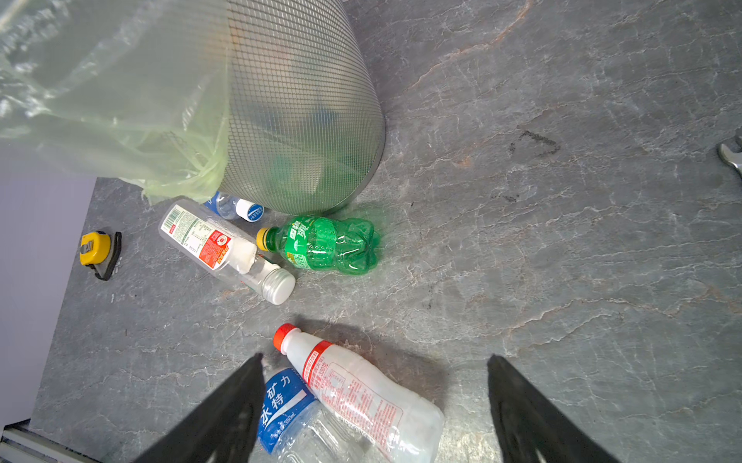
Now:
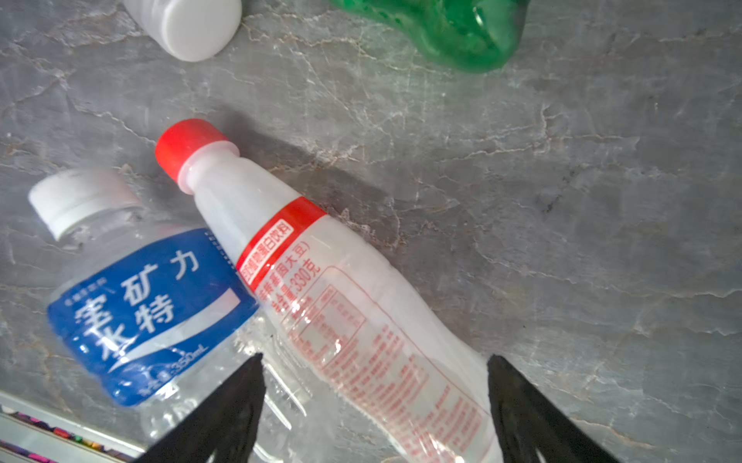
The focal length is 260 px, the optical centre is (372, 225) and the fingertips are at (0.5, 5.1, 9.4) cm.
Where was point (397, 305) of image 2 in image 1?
[357, 371]
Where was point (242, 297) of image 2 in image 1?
[307, 392]
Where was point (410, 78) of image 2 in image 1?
[355, 277]
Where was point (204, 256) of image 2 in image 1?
[291, 377]
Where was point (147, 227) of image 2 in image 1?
[271, 371]
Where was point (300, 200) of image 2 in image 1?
[322, 341]
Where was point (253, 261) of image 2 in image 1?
[306, 370]
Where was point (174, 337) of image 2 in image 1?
[284, 409]
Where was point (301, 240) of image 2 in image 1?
[321, 356]
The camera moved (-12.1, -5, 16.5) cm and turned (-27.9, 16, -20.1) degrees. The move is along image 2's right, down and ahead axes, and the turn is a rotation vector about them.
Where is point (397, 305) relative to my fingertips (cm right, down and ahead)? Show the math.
Same point in image 1: (357, 371)
Lens distortion: small
Without the rotation = (357, 371) rotated by (27.9, -16, 20.1) degrees = (261, 213)
Shift in x = 261 - 397 = -136 px
Pixels from centre = 261 - 372 = -111 px
Depth = (focal length · move right - pixels from centre · move ahead) / shift = (260 · (-12.1) - (-111) · 16.5) / (-136) = (-3146 - (-1831.5)) / (-136) = -1314.5 / (-136) = 9.7 cm
Right of the camera ≈ 0.9 cm
Down from the camera ≈ 2.8 cm
From the fingertips = (right, down, depth) - fingertips = (0.9, 2.8, 9.7) - (0.5, 5.1, 9.4) = (0.4, -2.3, 0.3) cm
Is that point where the fingertips would close? no
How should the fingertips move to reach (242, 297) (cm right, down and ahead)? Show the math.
Same point in image 1: (307, 392)
Lens distortion: small, but non-square pixels can throw off triangulation
Estimated depth ≈ 12.1 cm
Right of the camera ≈ -6.1 cm
Down from the camera ≈ 3.1 cm
From the fingertips = (right, down, depth) - fingertips = (-6.1, 3.1, 12.1) - (0.5, 5.1, 9.4) = (-6.6, -2.0, 2.7) cm
Is that point where the fingertips would close? no
